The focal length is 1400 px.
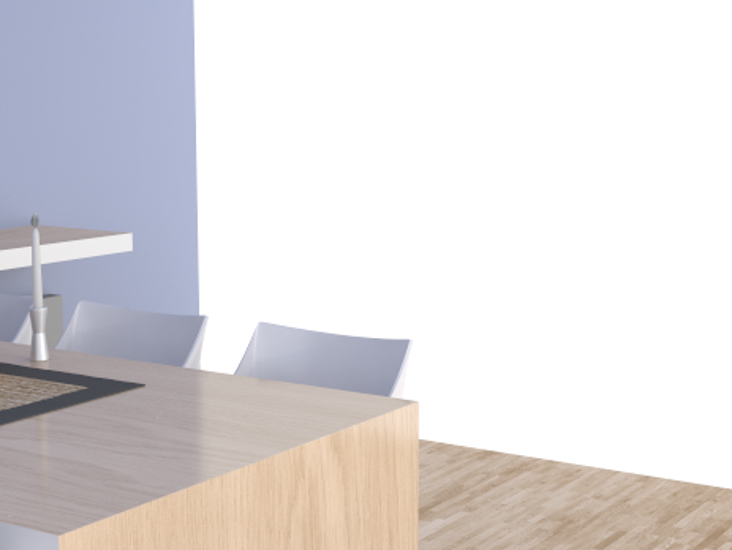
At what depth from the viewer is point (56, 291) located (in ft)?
17.2

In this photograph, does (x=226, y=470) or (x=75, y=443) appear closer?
(x=226, y=470)

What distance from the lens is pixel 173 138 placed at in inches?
224

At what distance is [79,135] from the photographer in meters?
5.27

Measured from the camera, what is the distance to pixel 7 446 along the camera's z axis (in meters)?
2.56

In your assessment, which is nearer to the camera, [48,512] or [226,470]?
[48,512]

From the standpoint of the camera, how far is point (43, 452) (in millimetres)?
2515

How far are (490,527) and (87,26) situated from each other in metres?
2.40

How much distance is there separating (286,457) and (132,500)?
37 cm

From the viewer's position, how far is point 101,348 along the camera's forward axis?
12.2 ft

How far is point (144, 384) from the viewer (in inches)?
120

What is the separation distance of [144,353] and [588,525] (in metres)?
1.54

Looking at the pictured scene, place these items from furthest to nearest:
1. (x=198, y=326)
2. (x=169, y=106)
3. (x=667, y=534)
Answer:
(x=169, y=106), (x=667, y=534), (x=198, y=326)

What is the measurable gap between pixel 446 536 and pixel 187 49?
2.46 m

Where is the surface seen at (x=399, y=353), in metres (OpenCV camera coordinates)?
(0.08, 0.18, 3.20)

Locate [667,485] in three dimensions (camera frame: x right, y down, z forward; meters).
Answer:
(1.03, 0.72, 4.74)

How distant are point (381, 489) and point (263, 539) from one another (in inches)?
15.1

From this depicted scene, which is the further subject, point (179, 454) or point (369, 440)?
point (369, 440)

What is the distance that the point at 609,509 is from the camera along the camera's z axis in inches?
177

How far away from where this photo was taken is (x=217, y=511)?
7.76 feet

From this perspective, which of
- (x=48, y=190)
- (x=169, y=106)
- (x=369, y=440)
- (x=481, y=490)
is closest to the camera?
(x=369, y=440)

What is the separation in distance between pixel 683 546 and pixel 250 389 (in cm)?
173

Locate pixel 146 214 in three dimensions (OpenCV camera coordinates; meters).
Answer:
(-0.87, -0.24, 5.60)
